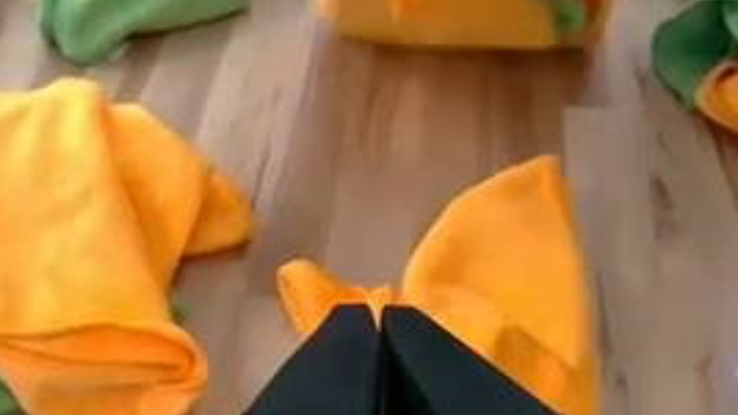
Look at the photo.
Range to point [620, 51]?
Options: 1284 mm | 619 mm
619 mm
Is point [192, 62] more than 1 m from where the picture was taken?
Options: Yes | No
No
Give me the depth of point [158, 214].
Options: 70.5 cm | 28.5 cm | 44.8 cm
44.8 cm
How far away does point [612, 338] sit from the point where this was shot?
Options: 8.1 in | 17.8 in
17.8 in
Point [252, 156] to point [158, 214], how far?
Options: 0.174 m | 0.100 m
0.100 m
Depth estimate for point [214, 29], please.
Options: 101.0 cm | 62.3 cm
62.3 cm
